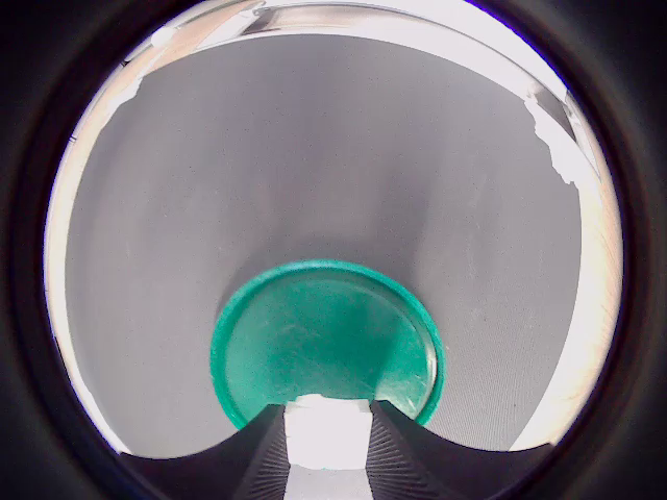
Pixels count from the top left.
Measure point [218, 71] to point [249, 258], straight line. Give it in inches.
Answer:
4.3 inches
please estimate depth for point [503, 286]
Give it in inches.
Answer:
3.6 inches
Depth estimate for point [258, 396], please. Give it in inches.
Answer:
3.7 inches
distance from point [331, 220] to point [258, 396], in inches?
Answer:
2.7 inches
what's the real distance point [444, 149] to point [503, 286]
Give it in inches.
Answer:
2.2 inches
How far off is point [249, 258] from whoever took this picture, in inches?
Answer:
3.9 inches
